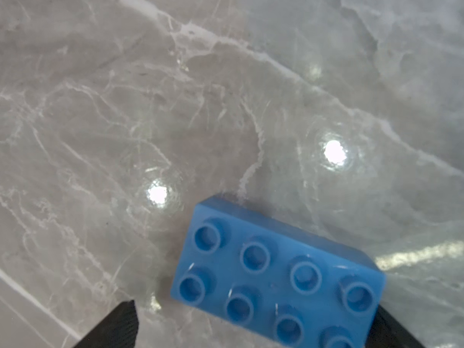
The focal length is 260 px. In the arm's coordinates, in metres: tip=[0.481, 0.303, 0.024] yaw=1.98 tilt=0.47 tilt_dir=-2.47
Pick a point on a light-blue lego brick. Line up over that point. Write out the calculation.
Light-blue lego brick: at (278, 286)
Spot straight below the gripper: (249, 315)
Gap right in the image ≈ 0.010 m
Gap up in the image ≈ 0.015 m
Image right, in the arm's axes = (cos(yaw), sin(yaw)) = (cos(1.98), sin(1.98)) = (-0.398, 0.917)
Image up, in the arm's axes = (-sin(yaw), cos(yaw)) = (-0.917, -0.398)
Move = gap right × image right + gap up × image up = 0.010 × (-0.398, 0.917) + 0.015 × (-0.917, -0.398) = (-0.018, 0.003) m
New position = tip + move = (0.481, 0.303) + (-0.018, 0.003) = (0.463, 0.306) m
Length of the move = √((-0.018)² + 0.003²) = 0.018 m
Lined up already (within 0.02 m)? 0.018 < 0.02, so yes
